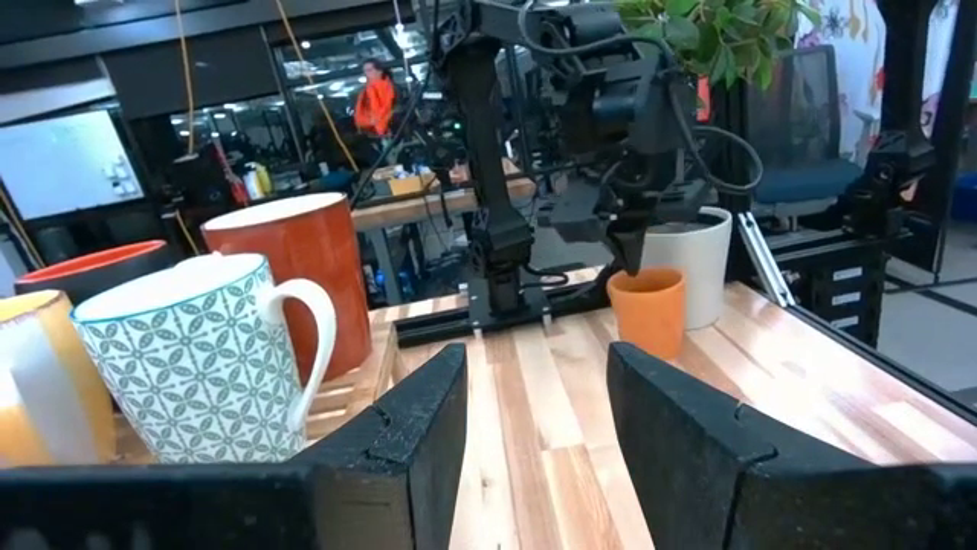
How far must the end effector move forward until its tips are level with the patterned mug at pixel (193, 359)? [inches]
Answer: 4
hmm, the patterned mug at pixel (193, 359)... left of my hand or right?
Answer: left
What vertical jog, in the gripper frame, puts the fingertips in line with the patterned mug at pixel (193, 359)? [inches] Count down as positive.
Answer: 2
